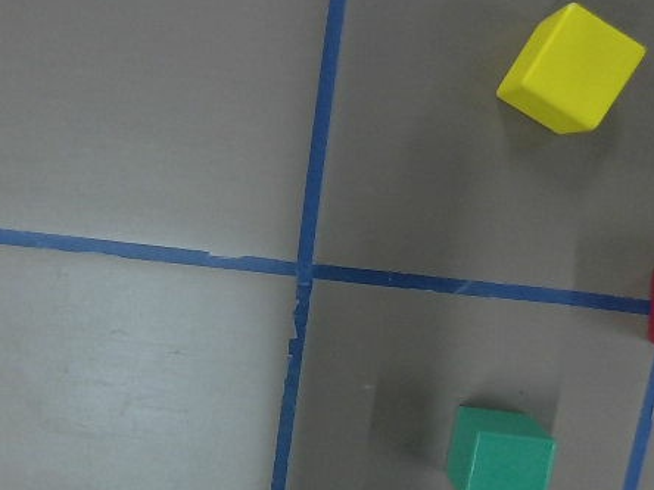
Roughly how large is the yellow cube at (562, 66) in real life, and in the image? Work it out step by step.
Actual size ≈ 5.7 cm
Endpoints: (527, 44), (614, 99)
Size in pixels = √((614 − 527)² + (99 − 44)²) = 103 px
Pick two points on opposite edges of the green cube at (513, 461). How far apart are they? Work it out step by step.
Actual size ≈ 6.4 cm
Endpoints: (449, 453), (551, 467)
Size in pixels = √((551 − 449)² + (467 − 453)²) = 103 px
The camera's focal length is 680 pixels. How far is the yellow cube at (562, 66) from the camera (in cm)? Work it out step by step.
Distance = focal length × actual size ÷ size in pixels = 680 × 5.7 ÷ 103 = 37.6 cm
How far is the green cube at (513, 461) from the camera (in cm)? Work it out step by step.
Distance = focal length × actual size ÷ size in pixels = 680 × 6.4 ÷ 103 = 42.3 cm
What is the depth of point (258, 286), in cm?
44.4
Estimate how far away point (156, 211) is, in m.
0.436
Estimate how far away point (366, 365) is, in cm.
45.3
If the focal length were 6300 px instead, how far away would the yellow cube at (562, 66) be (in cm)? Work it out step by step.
Distance = focal length × actual size ÷ size in pixels = 6300 × 5.7 ÷ 103 = 348.6 cm
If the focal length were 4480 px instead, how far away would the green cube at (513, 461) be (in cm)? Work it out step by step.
Distance = focal length × actual size ÷ size in pixels = 4480 × 6.4 ÷ 103 = 278.4 cm
